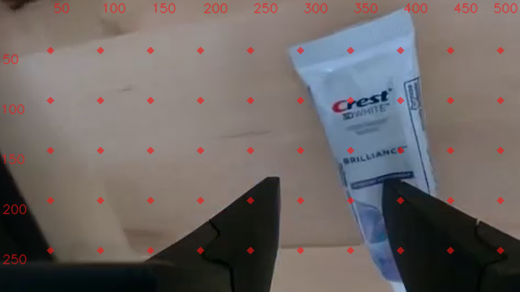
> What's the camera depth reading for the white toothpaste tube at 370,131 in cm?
10.8 cm.
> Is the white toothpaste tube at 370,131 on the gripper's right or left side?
Right.
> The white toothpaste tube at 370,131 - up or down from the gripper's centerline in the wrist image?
Up.
